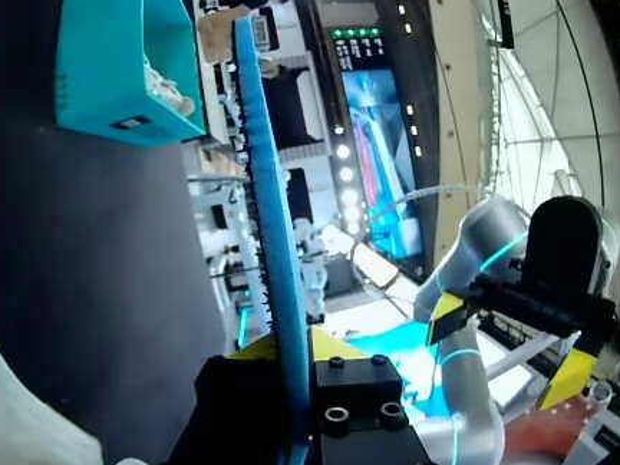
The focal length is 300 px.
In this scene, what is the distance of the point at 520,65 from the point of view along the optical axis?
13.749 ft

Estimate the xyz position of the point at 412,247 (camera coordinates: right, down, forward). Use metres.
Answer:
(2.326, 0.362, 6.627)

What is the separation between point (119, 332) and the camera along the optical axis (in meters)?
0.362

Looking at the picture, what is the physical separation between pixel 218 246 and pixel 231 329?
4.312 feet

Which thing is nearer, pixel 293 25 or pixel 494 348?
pixel 494 348

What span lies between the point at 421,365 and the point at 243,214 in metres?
1.609

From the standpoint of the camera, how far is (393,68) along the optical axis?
6.267 metres

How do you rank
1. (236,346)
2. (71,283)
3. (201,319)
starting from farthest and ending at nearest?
(236,346) > (201,319) > (71,283)

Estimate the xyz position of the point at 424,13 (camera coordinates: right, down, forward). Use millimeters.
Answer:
(2451, -4514, 4809)

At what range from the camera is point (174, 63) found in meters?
0.584

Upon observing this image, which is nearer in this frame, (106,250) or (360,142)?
(106,250)

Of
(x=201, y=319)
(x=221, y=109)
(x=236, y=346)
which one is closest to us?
(x=201, y=319)

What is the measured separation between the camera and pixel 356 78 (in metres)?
6.248

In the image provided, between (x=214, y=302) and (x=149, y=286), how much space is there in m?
0.477

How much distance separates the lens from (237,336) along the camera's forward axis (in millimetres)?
4592

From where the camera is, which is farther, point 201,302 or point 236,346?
point 236,346

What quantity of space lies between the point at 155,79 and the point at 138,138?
0.117 meters

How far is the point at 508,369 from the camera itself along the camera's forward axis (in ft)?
5.810

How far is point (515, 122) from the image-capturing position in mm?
4644

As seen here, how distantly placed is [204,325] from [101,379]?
520 mm

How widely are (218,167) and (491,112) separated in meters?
5.350

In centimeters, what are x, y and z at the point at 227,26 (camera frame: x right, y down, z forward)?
(-56.6, -141.4, 169.0)

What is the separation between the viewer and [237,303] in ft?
17.190
